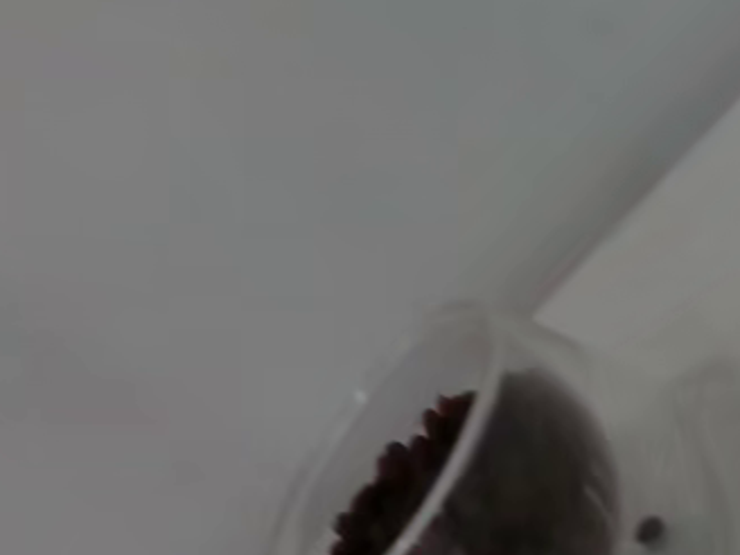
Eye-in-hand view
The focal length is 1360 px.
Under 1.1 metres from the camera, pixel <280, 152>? yes
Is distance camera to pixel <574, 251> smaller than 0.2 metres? no
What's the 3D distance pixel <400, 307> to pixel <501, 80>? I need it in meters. 0.096
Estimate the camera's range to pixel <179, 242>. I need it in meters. 0.491
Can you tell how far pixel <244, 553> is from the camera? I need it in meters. 0.563
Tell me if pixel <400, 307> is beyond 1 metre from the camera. no
